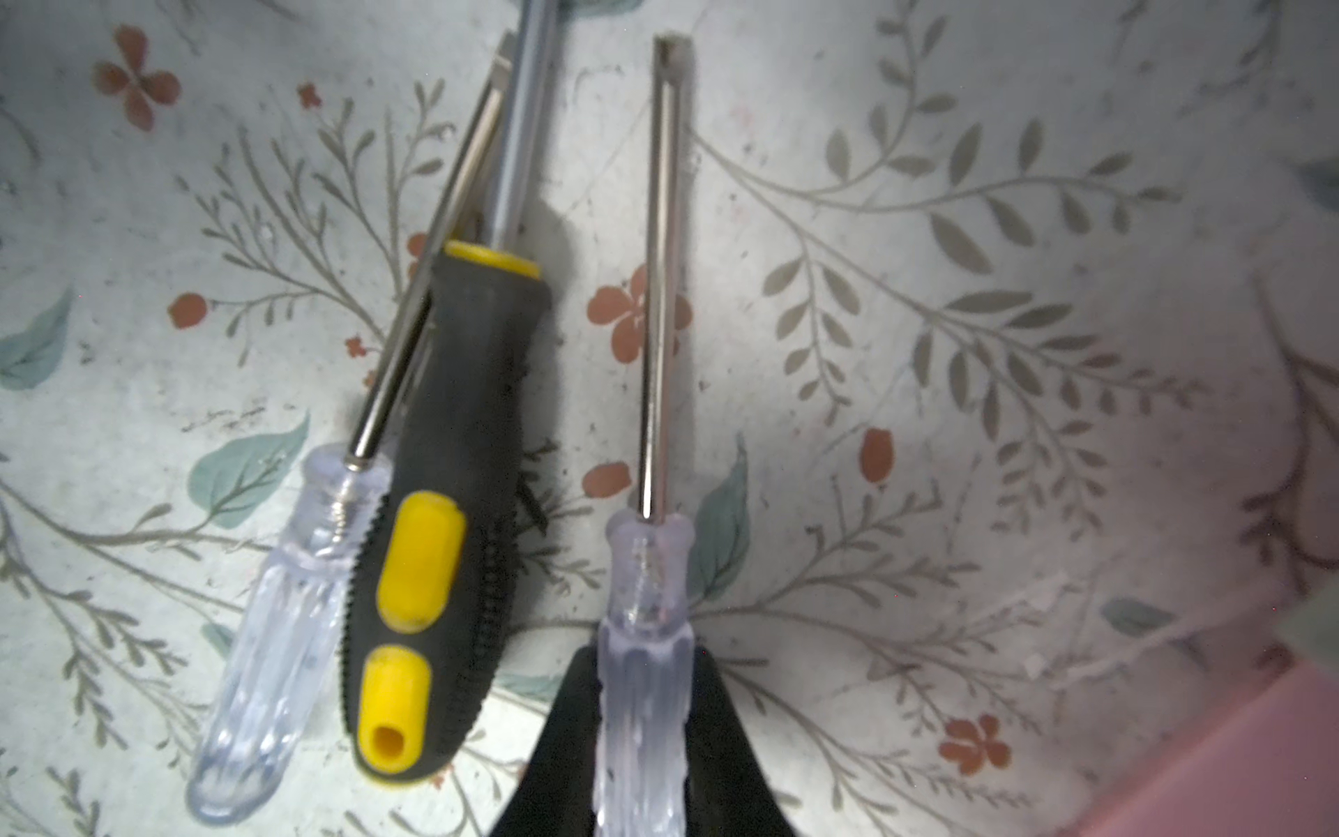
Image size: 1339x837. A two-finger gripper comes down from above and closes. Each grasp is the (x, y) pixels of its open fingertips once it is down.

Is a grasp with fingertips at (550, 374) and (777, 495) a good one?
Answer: No

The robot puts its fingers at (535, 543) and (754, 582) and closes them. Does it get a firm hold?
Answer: No

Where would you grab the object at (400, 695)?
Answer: [[344, 476], [589, 524]]

